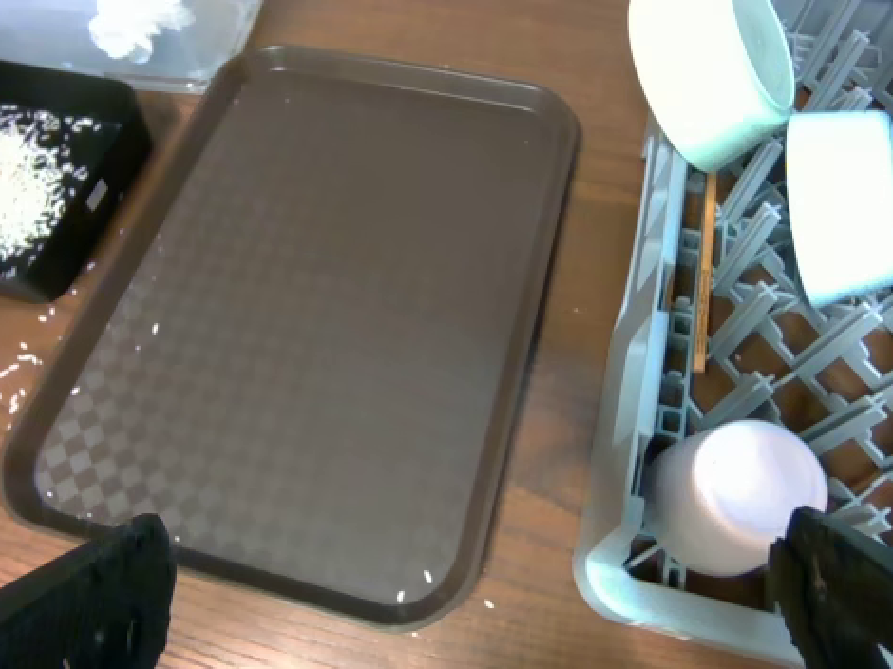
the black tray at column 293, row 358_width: 11.7 inches
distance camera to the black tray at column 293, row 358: 16.0 inches
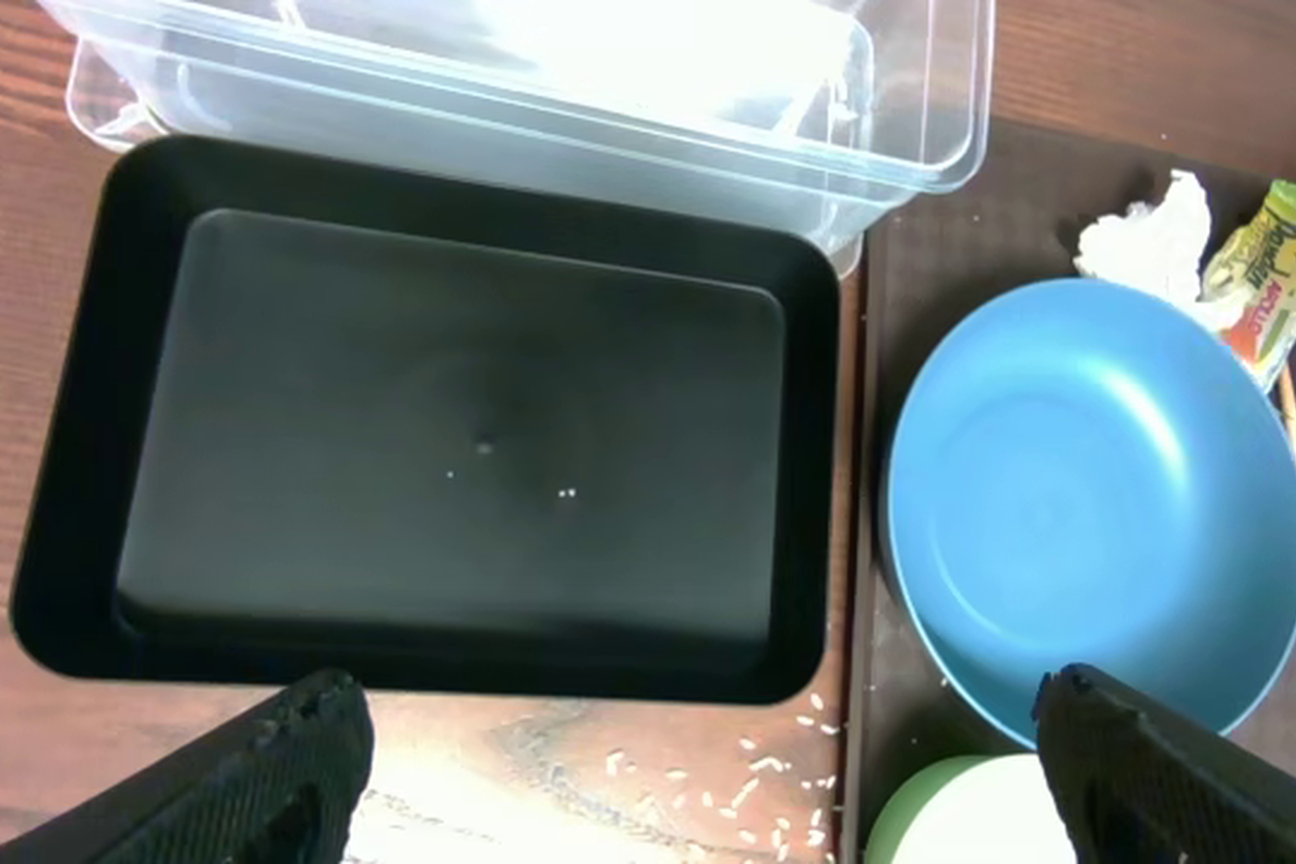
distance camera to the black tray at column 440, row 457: 12.2 inches
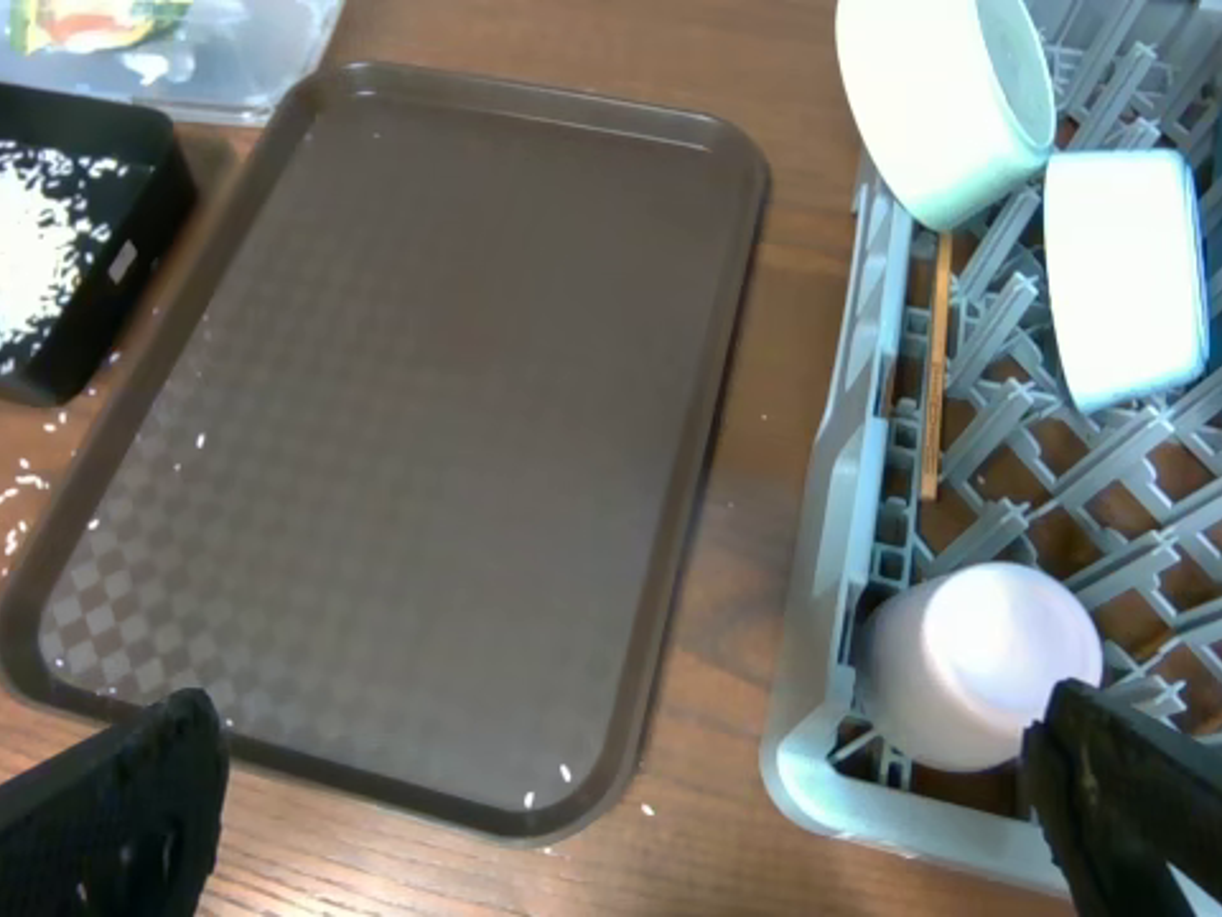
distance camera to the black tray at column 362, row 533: 15.5 inches
